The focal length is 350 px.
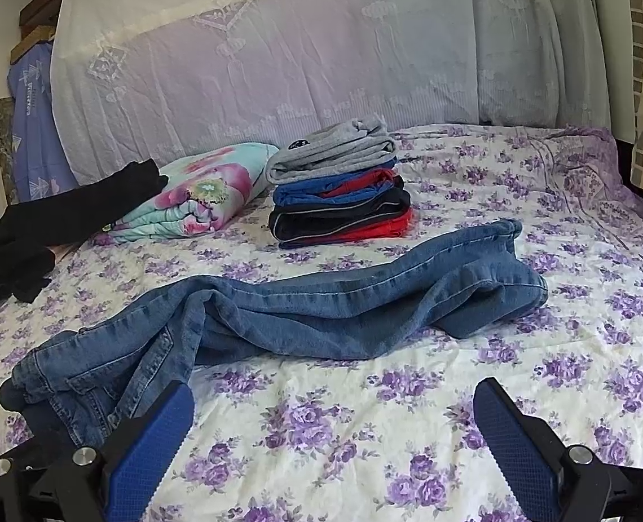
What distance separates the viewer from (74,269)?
2.219ft

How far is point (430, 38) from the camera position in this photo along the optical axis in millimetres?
782

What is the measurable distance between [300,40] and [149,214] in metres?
0.652

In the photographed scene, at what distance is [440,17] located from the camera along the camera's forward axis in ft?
2.451

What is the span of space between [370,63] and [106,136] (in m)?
0.967

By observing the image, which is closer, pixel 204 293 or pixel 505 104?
pixel 204 293

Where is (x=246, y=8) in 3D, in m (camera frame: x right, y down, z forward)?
(-0.238, -0.787, 0.854)

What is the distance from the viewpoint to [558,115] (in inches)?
31.18

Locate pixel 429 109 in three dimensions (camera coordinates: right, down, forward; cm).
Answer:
(29.5, -42.8, 87.2)

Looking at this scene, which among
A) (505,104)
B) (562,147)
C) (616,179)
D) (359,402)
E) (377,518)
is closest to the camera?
(377,518)

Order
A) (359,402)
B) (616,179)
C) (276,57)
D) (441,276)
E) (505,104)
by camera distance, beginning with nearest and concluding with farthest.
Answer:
(359,402) → (441,276) → (616,179) → (505,104) → (276,57)

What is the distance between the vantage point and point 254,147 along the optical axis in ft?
3.213

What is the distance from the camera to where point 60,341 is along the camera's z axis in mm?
266

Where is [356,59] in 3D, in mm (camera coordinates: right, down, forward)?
(92, -578, 872)

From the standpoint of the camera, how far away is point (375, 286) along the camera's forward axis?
1.220 ft

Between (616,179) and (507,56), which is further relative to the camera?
(507,56)

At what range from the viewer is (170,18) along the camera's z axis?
87.1 cm

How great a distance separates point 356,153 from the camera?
0.599 meters

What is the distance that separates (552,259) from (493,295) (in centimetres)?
24.1

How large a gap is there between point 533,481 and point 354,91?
101.5cm

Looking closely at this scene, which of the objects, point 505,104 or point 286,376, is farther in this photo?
point 505,104

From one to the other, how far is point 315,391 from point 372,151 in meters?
0.436

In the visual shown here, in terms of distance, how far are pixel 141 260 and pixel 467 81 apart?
3.015 feet
